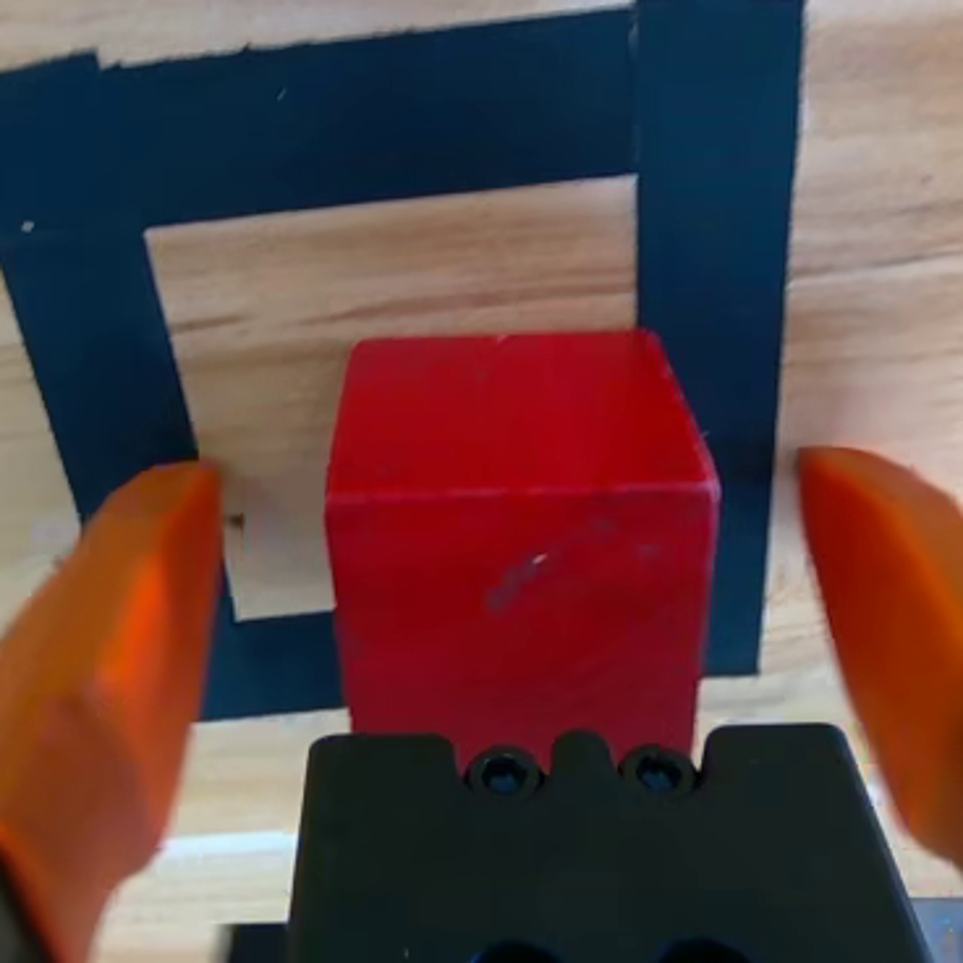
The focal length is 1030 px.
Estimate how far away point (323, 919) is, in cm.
6.4
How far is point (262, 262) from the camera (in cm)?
13.2
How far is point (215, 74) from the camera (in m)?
0.121
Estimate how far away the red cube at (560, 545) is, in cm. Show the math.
True span ≈ 3.9 cm
Edge pixels: (332, 553), (713, 541)
Span in pixels = √((713 − 332)² + (553 − 541)²) = 381 px
Depth = focal length × true span / span in pixels = 1030 × 3.9 / 381 = 10.5 cm
